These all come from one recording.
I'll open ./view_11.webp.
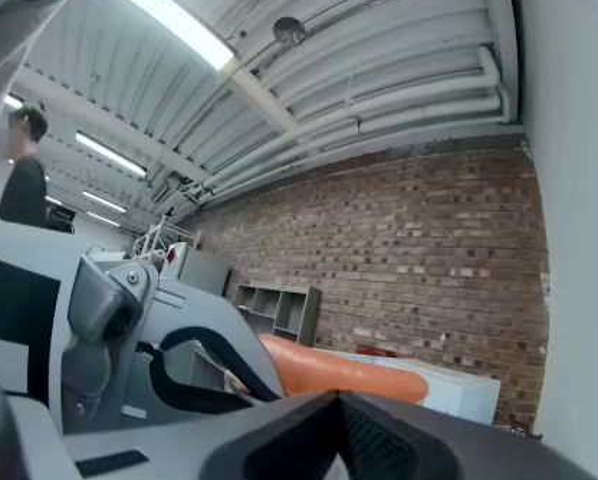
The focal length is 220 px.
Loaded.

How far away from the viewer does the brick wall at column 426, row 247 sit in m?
about 1.09 m
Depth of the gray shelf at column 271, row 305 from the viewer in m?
about 1.67 m
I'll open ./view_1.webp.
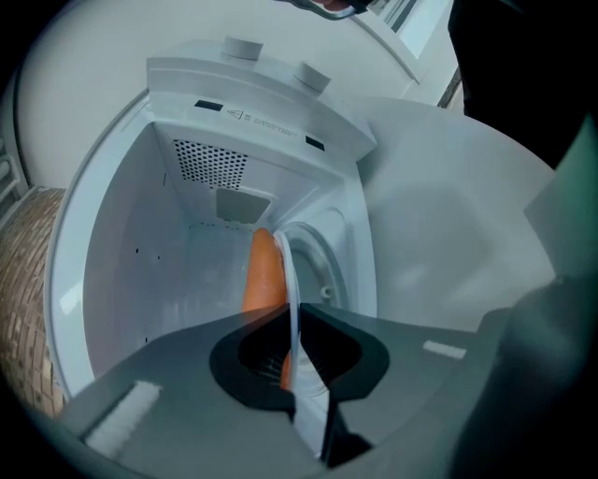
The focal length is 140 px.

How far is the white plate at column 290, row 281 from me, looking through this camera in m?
about 0.11 m
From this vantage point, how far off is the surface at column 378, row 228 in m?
about 0.13 m
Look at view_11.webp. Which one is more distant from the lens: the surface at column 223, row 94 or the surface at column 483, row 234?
the surface at column 223, row 94
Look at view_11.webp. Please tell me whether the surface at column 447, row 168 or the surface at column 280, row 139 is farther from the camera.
the surface at column 280, row 139
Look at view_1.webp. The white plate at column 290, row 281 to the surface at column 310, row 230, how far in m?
about 0.07 m
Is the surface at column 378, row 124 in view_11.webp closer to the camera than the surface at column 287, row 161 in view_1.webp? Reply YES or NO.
NO
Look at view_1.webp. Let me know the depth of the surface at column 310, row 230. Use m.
about 0.16 m
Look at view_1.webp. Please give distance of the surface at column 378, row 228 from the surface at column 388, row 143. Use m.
about 0.10 m
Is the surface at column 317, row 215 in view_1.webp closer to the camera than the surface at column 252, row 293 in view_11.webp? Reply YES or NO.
YES
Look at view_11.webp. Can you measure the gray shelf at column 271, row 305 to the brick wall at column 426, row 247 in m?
about 1.21 m
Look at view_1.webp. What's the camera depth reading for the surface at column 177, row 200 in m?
about 0.17 m
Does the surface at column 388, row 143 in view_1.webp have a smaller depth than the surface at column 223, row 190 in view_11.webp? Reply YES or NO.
YES
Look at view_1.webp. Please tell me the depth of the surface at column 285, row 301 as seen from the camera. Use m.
about 0.11 m
